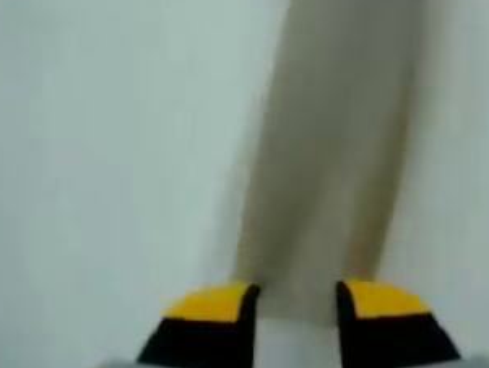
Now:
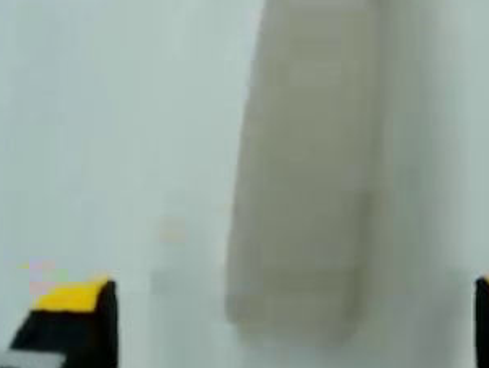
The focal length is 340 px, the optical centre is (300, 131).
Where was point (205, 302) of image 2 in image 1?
[221, 43]
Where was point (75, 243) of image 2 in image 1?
out of view
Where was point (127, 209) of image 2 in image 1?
out of view
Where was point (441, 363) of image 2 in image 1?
[433, 187]
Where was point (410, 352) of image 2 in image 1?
[406, 158]
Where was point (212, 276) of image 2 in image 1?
[237, 19]
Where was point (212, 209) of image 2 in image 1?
out of view
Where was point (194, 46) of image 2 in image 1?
out of view
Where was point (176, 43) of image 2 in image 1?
out of view
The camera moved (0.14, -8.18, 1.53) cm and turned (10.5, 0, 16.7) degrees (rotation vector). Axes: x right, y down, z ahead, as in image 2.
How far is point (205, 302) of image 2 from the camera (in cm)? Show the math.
Match in image 1: (221, 43)
Lens distortion: too large to triangulate
Estimated depth ≈ 14.3 cm
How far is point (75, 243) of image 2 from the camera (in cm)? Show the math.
Match in image 1: out of view, so can't triangulate
Estimated depth ≈ 15.0 cm
